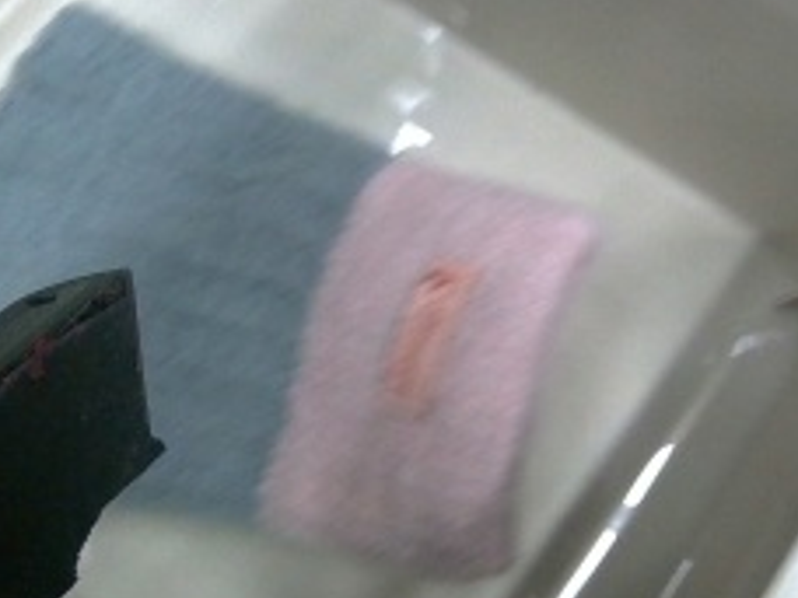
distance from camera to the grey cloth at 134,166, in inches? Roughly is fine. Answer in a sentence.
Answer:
The camera sees the grey cloth at 134,166 at a depth of 7 in.
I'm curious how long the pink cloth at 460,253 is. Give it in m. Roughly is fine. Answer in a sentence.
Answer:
At full length, the pink cloth at 460,253 measures close to 0.09 m.
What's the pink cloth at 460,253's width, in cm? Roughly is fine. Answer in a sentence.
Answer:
A gripper closing on the pink cloth at 460,253 needs an opening of about 6 cm.
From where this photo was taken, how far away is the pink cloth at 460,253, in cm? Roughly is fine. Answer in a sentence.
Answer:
The distance between the lens and the pink cloth at 460,253 is 19 cm.
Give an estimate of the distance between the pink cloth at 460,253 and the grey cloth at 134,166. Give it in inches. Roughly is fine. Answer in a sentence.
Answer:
A straight line from the pink cloth at 460,253 to the grey cloth at 134,166 would be 3 in long.
